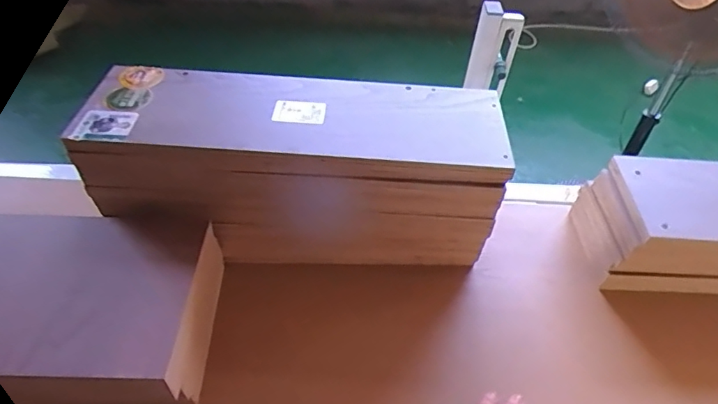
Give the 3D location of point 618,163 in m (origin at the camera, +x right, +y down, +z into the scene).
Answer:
(0.360, -0.054, 0.676)

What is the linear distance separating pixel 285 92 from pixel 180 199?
0.183 metres

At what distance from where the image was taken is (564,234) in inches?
29.74

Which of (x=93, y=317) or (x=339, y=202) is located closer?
(x=93, y=317)

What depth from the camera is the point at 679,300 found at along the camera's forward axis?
0.665m

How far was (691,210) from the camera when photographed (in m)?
0.608

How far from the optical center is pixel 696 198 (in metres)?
0.622

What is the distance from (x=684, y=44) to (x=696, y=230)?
43.06 inches

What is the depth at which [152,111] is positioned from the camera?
22.92 inches

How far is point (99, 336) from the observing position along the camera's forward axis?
1.578 ft

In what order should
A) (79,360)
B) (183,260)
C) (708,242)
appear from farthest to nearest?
(708,242), (183,260), (79,360)

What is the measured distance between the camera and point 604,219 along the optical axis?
67.3cm

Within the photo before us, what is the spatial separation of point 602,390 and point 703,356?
0.489 feet

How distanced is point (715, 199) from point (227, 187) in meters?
0.611

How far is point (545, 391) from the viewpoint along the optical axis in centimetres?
57.5

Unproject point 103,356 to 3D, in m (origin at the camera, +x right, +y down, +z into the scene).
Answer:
(-0.243, 0.148, 0.464)

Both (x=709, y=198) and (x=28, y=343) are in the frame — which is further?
(x=709, y=198)

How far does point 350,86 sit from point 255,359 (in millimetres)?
365

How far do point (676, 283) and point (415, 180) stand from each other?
0.399m

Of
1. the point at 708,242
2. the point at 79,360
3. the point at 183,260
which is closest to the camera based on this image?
the point at 79,360

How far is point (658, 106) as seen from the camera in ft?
5.160

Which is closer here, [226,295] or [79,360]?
[79,360]

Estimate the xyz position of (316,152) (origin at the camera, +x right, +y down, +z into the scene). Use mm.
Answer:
(-46, -54, 531)
